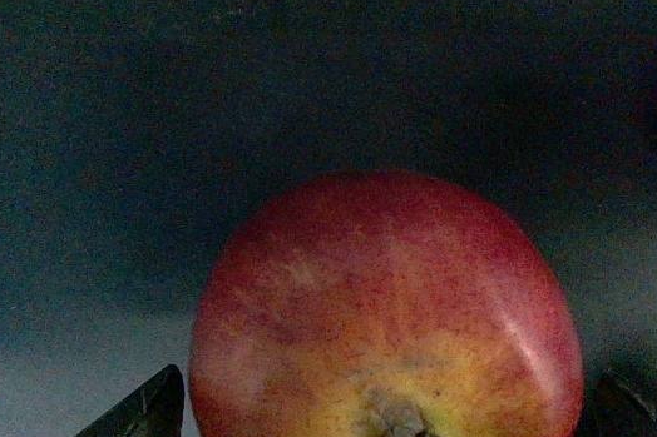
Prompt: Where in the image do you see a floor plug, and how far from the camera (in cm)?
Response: I don't see a floor plug.

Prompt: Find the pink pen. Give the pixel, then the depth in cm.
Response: The camera can't see the pink pen from here.

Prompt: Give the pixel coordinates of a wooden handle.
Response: I can't find the wooden handle in this picture.

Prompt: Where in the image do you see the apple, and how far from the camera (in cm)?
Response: (384, 371), 7.0 centimeters

